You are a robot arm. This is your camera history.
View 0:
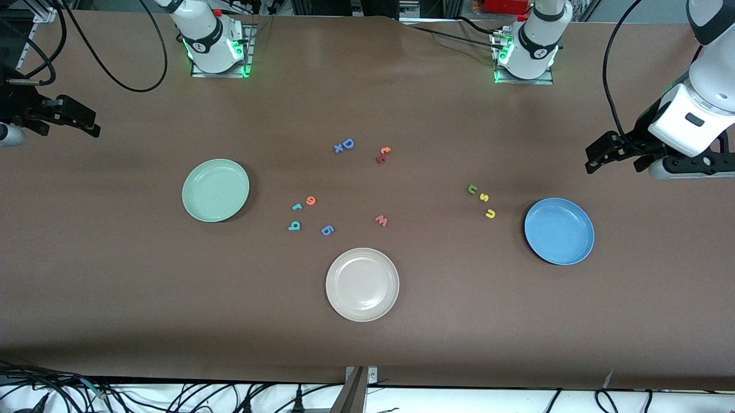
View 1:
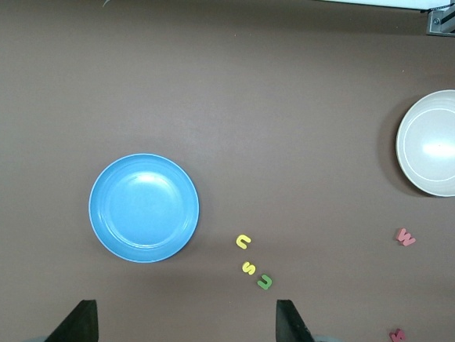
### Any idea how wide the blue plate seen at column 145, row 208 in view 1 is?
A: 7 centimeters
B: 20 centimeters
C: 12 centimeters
B: 20 centimeters

